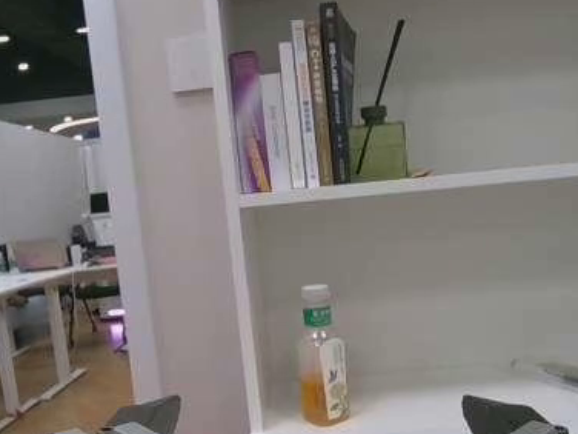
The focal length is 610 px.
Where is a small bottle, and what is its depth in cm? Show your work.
Pixel: (322, 351)
Endpoints: (317, 284), (325, 426)
Span in the image = √((325 - 317)² + (426 - 284)²) = 142 px
Physical span ≈ 20.6 cm
Distance = focal length · physical span / span in the image = 610 · 20.6 / 142 = 88.5 cm
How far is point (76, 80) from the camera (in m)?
6.466
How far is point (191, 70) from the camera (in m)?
1.059
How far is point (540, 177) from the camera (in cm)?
82.0
